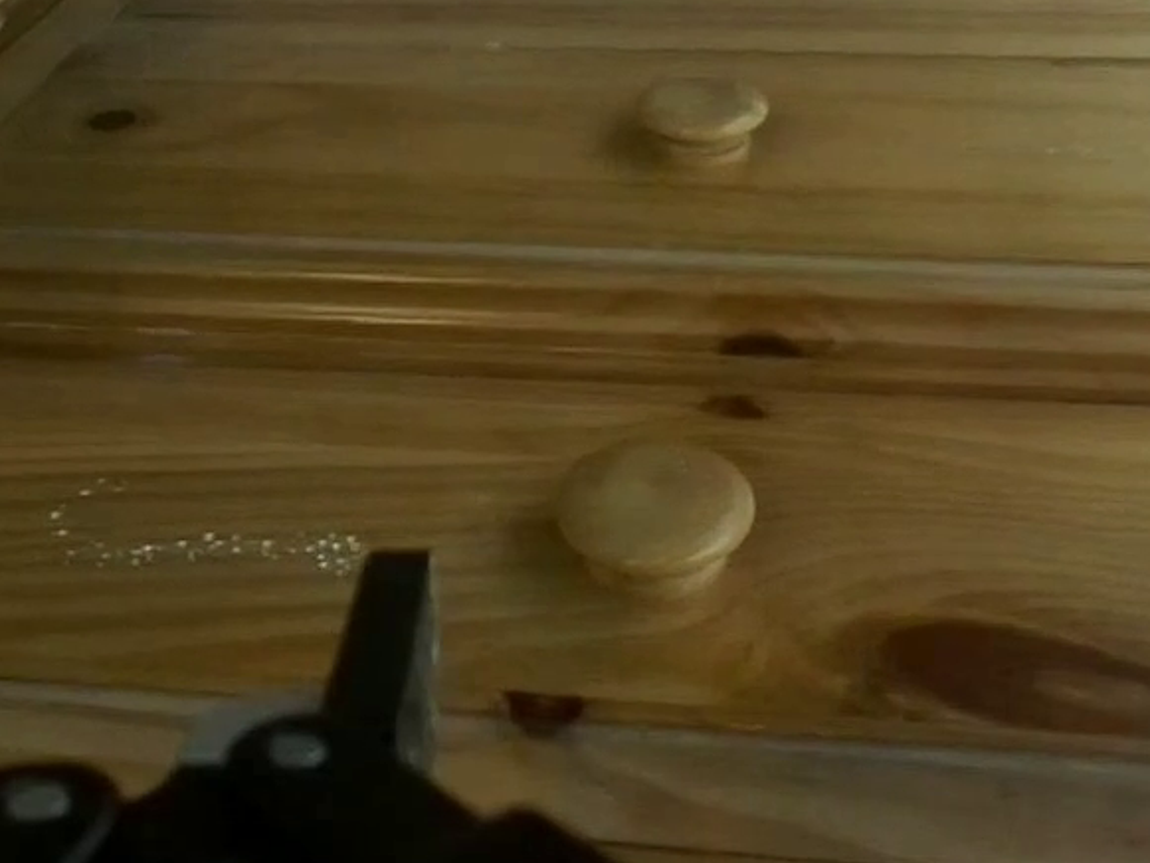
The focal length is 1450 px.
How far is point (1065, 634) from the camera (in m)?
0.312
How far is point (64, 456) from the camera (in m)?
0.377
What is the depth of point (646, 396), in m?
0.387
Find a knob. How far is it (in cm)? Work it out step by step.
Location: (656, 513)
Edge pixels: (559, 493), (745, 539)
Span in the image = sqrt((745 - 559)^2 + (539 - 493)^2) = 192 px
Real span ≈ 4.3 cm
Depth = focal length * real span / span in the image = 1450 * 4.3 / 192 = 32.5 cm
